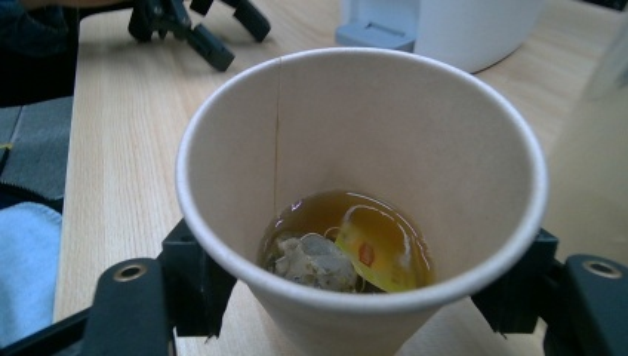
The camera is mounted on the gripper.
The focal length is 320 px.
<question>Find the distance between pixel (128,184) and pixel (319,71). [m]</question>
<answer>Roughly 0.160 meters</answer>
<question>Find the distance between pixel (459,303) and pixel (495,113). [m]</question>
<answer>Roughly 0.097 meters</answer>
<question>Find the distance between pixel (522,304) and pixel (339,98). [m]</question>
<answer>Roughly 0.070 meters</answer>
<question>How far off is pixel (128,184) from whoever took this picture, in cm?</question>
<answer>Roughly 19.7 centimeters</answer>
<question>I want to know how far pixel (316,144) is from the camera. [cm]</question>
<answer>Roughly 11.3 centimeters</answer>
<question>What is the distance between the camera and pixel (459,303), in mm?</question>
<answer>Roughly 139 millimeters</answer>
